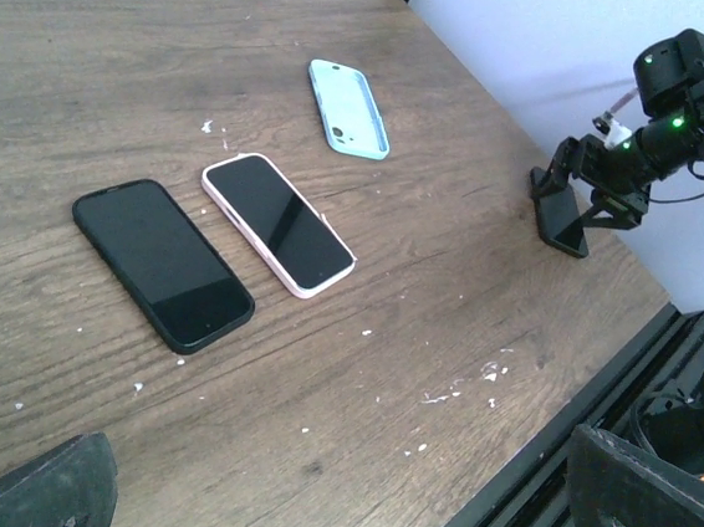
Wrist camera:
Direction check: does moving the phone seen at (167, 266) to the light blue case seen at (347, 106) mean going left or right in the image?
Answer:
right
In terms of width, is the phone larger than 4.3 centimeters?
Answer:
yep
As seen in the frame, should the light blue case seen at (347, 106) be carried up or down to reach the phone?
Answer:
down
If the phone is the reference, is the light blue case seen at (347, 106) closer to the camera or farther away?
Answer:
farther
